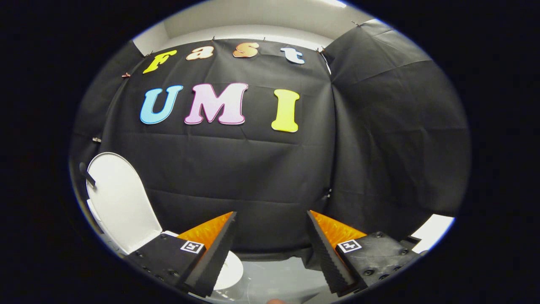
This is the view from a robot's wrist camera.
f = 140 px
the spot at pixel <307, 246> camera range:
77.9 cm
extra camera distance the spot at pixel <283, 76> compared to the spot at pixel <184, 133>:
14.9 cm
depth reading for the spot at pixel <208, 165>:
68.2 cm
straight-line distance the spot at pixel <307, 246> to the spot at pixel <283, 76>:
138.8 cm
